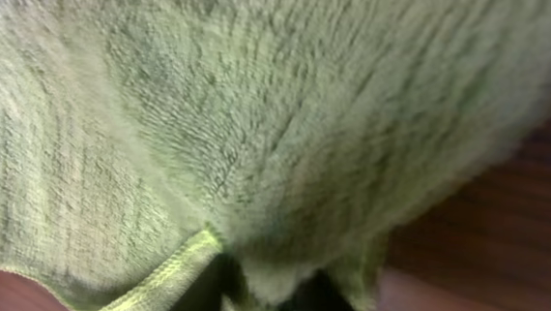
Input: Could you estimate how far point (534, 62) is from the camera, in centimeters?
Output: 7.0 centimeters
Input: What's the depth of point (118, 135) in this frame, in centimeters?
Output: 11.1 centimeters
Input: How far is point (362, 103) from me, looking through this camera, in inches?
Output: 3.2 inches
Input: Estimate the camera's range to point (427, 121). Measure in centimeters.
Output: 7.9 centimeters
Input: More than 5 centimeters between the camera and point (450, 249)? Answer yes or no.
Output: Yes
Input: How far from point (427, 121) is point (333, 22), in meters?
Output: 0.034 meters
